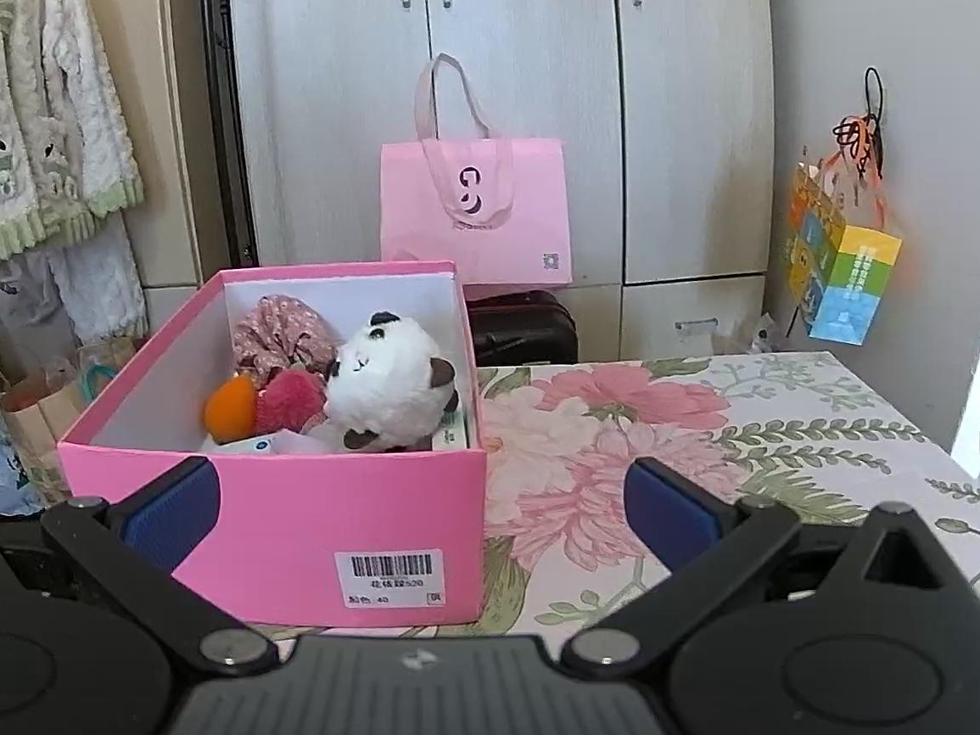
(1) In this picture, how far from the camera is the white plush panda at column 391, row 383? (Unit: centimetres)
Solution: 35.5
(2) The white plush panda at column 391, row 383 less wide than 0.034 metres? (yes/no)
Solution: no
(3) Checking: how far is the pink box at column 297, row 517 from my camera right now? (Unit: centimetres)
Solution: 26.5
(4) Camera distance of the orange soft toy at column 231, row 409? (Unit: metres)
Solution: 0.446
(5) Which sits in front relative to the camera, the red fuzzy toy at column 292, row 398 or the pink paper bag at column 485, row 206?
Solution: red fuzzy toy
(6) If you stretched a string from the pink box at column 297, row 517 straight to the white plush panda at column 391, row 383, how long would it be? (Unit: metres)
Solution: 0.110
